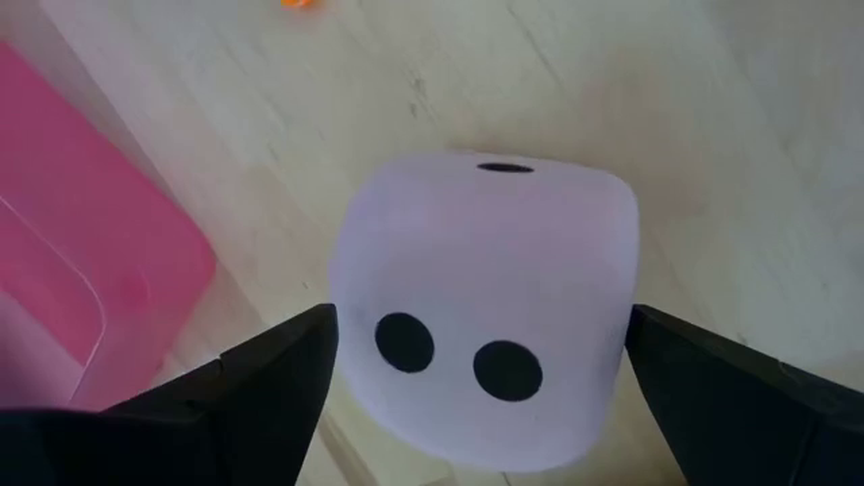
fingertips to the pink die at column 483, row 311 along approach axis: 0.4in
